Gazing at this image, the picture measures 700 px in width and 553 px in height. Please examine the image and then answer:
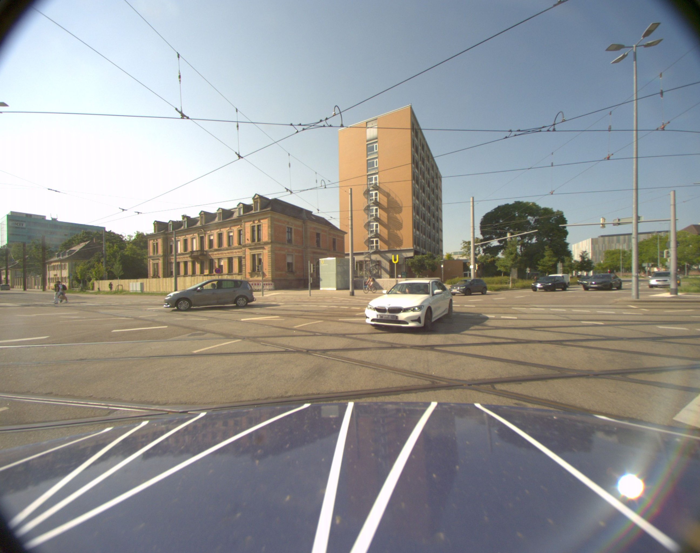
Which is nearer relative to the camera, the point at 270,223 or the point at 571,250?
the point at 270,223

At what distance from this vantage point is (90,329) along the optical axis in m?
8.42

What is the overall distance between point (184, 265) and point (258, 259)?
20.8 m

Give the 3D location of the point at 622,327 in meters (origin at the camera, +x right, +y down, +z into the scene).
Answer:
(7.56, 1.33, 6.85)

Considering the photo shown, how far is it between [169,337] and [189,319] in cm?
356

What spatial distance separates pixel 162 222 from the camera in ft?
165

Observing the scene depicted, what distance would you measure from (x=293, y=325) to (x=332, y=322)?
1.45 meters

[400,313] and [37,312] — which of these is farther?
[37,312]

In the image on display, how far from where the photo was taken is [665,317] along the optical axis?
27.1 ft

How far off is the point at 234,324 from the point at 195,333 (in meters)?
1.57

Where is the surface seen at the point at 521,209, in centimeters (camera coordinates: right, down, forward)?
(4030, -1638, 5820)

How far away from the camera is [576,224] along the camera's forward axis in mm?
21245

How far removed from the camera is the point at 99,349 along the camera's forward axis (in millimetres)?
6100

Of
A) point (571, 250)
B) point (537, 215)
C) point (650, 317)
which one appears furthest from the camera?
point (537, 215)

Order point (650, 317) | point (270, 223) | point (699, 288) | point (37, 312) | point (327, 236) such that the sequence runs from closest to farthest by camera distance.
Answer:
point (650, 317)
point (37, 312)
point (699, 288)
point (270, 223)
point (327, 236)

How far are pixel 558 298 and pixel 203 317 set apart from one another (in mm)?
22025

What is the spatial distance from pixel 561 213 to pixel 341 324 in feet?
214

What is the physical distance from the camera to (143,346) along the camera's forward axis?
6370 mm

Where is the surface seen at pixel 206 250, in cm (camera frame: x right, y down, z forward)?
(-2475, -490, 4193)

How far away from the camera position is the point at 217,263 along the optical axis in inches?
1612

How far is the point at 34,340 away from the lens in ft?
23.2

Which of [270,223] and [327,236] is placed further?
[327,236]

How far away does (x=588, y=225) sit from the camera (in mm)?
20577
